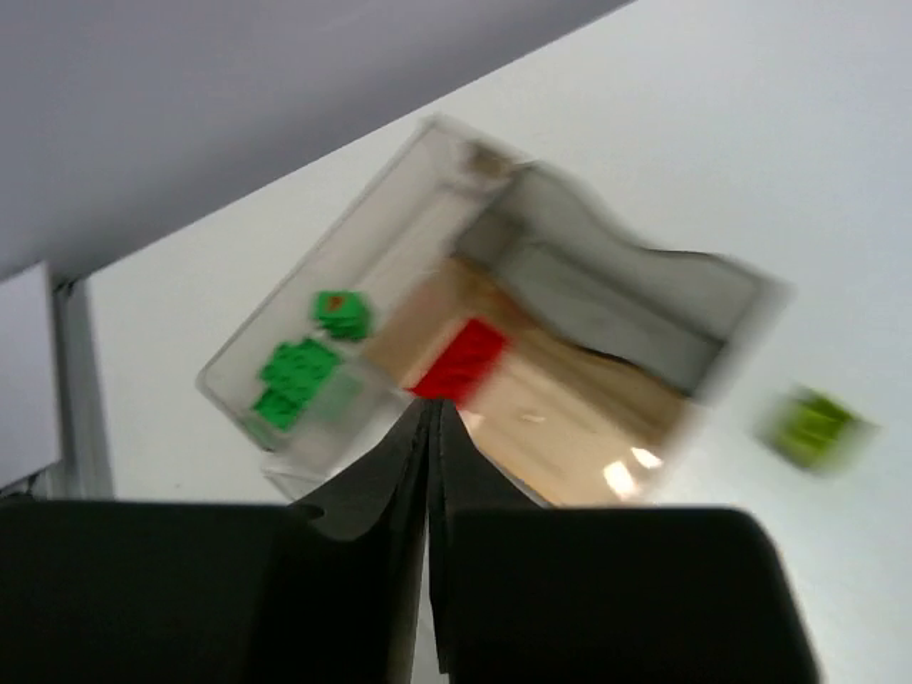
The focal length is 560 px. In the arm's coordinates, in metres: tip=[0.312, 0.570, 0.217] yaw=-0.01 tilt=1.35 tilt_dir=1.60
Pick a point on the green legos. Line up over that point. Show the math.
Green legos: pixel (297, 379)
Where the gripper would land: (511, 521)
Offset right in the image ~ -0.131 m
Offset up in the image ~ 0.089 m
Image right, in the arm's axes = (cos(yaw), sin(yaw)) = (cos(-0.01), sin(-0.01)) = (1.000, -0.010)
Image up, in the arm's axes = (-sin(yaw), cos(yaw)) = (0.010, 1.000)
Move = offset right * image right + offset up * image up = -0.131 * (1.000, -0.010) + 0.089 * (0.010, 1.000) = (-0.130, 0.090) m
Goal = tip + move = (0.312, 0.570) + (-0.130, 0.090) = (0.182, 0.660) m
Length of the move = sqrt((-0.130)**2 + 0.090**2) = 0.158 m
Lined up already (within 0.02 m)? 0.158 >= 0.02, so no
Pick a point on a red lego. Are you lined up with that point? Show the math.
Red lego: pixel (463, 359)
Where the gripper would land: (511, 521)
Offset right in the image ~ -0.021 m
Offset up in the image ~ 0.088 m
Image right, in the arm's axes = (cos(yaw), sin(yaw)) = (cos(-0.01), sin(-0.01)) = (1.000, -0.010)
Image up, in the arm's axes = (-sin(yaw), cos(yaw)) = (0.010, 1.000)
Move = offset right * image right + offset up * image up = -0.021 * (1.000, -0.010) + 0.088 * (0.010, 1.000) = (-0.020, 0.088) m
Goal = tip + move = (0.312, 0.570) + (-0.020, 0.088) = (0.292, 0.658) m
Length of the move = sqrt((-0.020)**2 + 0.088**2) = 0.090 m
Lined up (within 0.02 m)? 0.090 >= 0.02, so no
